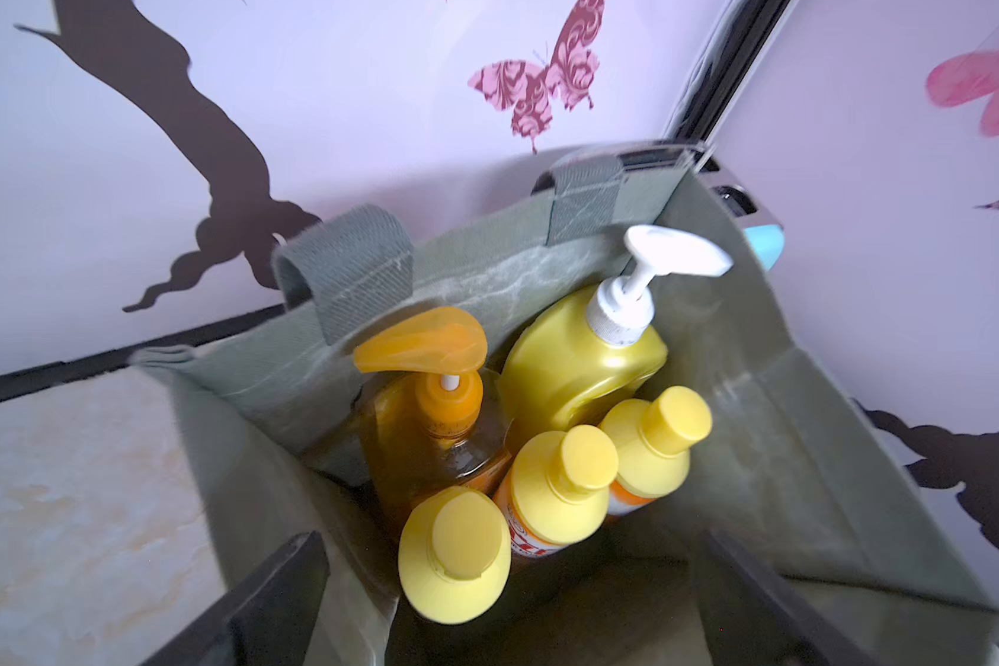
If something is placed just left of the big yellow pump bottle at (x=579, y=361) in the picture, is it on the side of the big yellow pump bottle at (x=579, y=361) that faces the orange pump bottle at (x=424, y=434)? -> yes
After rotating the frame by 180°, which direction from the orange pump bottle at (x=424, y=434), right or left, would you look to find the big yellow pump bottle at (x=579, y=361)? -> left
